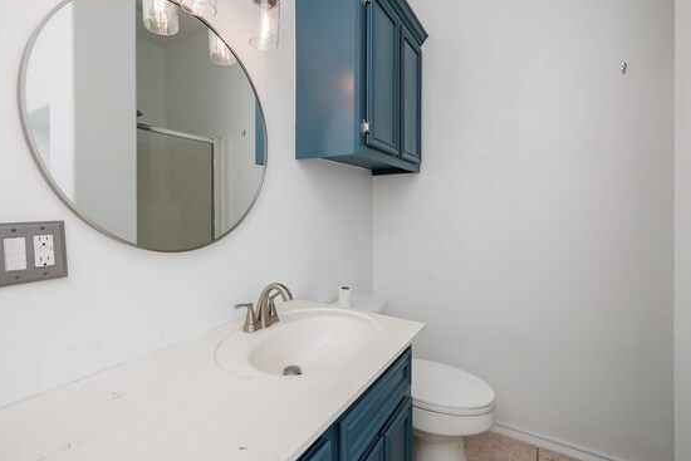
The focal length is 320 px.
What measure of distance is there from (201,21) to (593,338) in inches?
85.9

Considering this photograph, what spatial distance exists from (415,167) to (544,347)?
3.89 feet

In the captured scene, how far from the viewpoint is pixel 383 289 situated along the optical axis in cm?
219

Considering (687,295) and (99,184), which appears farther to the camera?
(687,295)

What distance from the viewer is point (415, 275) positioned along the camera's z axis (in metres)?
2.08

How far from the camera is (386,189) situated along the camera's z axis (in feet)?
6.99

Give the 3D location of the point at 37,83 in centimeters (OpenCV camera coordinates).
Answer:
(-67, -32, 64)

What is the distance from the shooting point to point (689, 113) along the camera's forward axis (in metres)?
0.99

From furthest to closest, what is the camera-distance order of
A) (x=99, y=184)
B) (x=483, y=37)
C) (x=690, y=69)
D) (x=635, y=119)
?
1. (x=483, y=37)
2. (x=635, y=119)
3. (x=690, y=69)
4. (x=99, y=184)

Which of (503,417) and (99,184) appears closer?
(99,184)

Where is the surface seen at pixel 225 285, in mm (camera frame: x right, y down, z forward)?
(-432, 194, 1128)

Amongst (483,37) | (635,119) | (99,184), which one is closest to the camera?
(99,184)

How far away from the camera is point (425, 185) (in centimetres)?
201

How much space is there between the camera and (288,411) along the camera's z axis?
0.65 metres

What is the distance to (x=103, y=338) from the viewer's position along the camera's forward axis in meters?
0.79

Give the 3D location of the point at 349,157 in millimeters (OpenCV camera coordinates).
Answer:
(15, -346, 1490)

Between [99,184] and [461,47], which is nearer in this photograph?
[99,184]

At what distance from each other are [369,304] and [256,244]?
739 mm

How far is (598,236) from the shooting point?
1.63 m

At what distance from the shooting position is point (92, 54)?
74 cm

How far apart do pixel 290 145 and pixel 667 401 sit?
2.04 m

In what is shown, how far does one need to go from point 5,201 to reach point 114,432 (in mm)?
506

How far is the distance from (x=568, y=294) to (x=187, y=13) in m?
2.06
